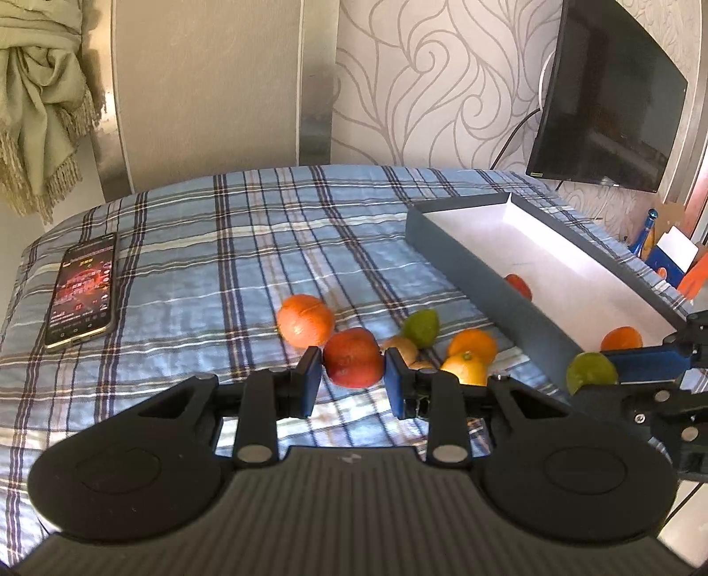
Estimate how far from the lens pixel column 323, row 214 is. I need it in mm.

373

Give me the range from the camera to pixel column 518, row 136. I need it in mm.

661

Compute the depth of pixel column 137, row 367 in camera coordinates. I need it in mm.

192

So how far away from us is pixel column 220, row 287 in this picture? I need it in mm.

265

